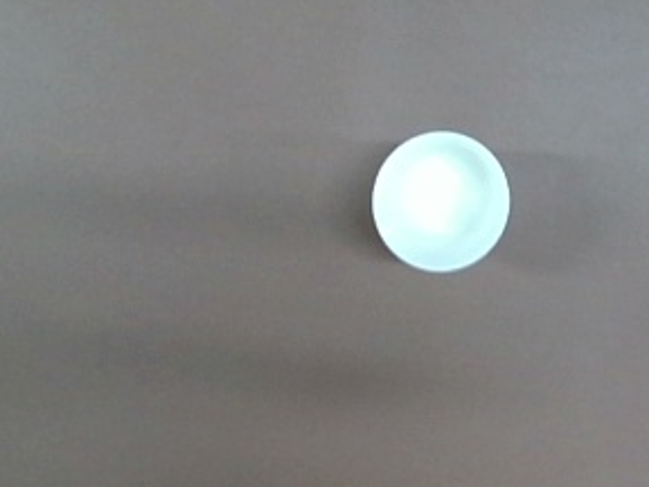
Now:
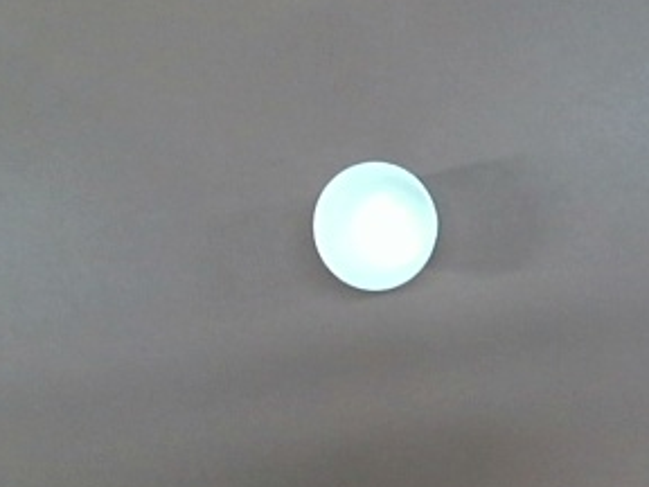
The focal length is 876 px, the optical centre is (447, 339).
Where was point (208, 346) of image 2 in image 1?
[209, 267]
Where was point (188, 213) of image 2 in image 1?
[222, 120]
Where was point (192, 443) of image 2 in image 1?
[166, 364]
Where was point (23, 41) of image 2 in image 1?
out of view
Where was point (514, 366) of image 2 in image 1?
[528, 370]
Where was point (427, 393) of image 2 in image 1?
[430, 375]
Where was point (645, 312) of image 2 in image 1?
out of view
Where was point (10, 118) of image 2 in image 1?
out of view
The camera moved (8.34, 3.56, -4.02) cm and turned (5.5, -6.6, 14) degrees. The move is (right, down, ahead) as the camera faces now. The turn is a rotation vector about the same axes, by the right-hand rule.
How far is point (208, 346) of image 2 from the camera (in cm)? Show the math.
Match in image 1: (209, 267)
Lens distortion: small
Corrected for the turn = (209, 267) rotated by (-5.5, 6.6, -14) degrees = (314, 397)
Disparity in x = 314 - 208 = 106 px
Pixels from centre = 314 - 447 = -133 px
Depth = (focal length * move right - pixels from centre * move ahead) / disparity = (876 * 8.34 - (-133) * (-4.02)) / 106 = (7305.84 - 534.66) / 106 = 6771.18 / 106 = 63.9 cm
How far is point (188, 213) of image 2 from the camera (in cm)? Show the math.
Match in image 1: (222, 120)
Lens distortion: small
Corrected for the turn = (222, 120) rotated by (-5.5, 6.6, -14) degrees = (295, 257)
Disparity in x = 295 - 188 = 107 px
Pixels from centre = 295 - 447 = -152 px
Depth = (focal length * move right - pixels from centre * move ahead) / disparity = (876 * 8.34 - (-152) * (-4.02)) / 107 = (7305.84 - 611.04) / 107 = 6694.8 / 107 = 62.6 cm
